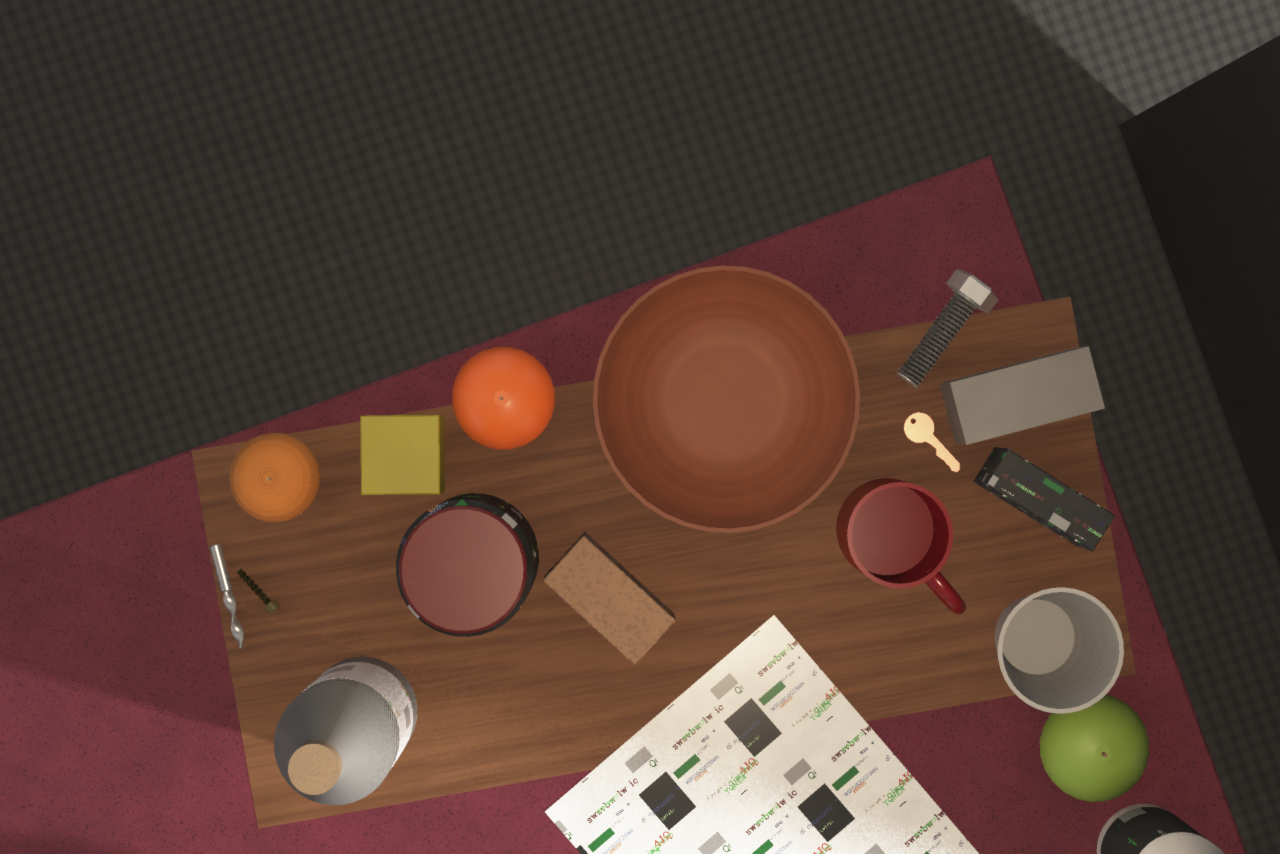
[request] Which is the more faraway one, point <314, 141> or the bolt seen at <947, 324>?
[reply] Point <314, 141> is the farther one.
[request] Compute the norm of the vector from the cup seen at <1059, 649> to the bolt seen at <947, 324>.
[reply] ~24 centimetres
[request] distance camera point <681, 490>
[reply] I'd estimate 188 centimetres.
[request] How far does the block seen at <1022, 395> lie from the point of view of this shot?
[reply] About 184 centimetres from the camera.
[request] How far away does the cup seen at <1059, 649> sit from the point where this was shot?
[reply] The depth is 190 centimetres.
